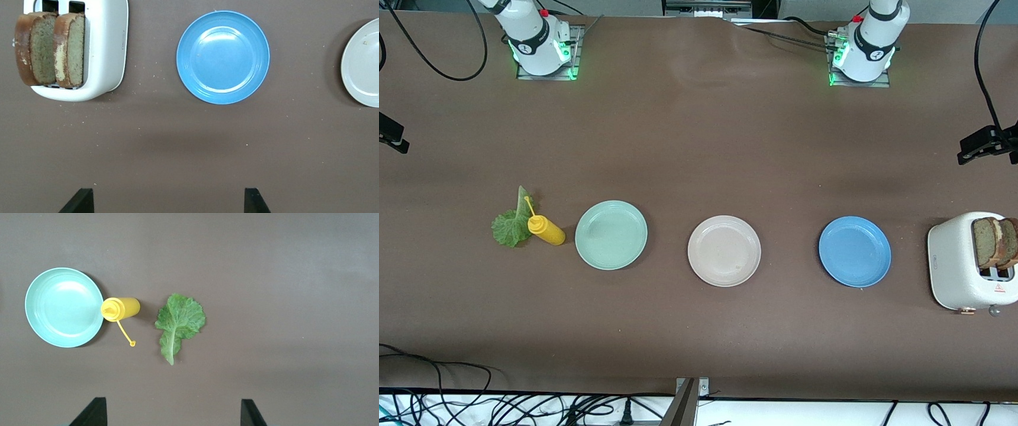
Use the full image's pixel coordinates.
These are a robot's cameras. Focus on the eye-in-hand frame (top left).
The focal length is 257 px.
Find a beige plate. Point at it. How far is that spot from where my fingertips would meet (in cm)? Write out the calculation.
Where the fingertips would meet: pixel (170, 193), depth ≈ 16.4 cm
Beige plate: pixel (372, 61), depth ≈ 55.8 cm
Forward = object depth − fingertip depth = 55.8 − 16.4 = 39.4 cm
Right of the fingertips ≈ 42.0 cm
Down from the fingertips ≈ -14.1 cm
Straight-line distance = √(forward² + right² + down²) = √(39.4² + 42.0² + (-14.1)²) = 59.3 cm
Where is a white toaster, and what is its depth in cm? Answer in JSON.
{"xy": [107, 14], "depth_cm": 41.2}
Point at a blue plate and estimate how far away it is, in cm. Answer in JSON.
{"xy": [223, 56], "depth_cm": 56.0}
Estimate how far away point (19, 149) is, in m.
0.607
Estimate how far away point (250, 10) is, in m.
0.547
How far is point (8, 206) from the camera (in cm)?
63.4
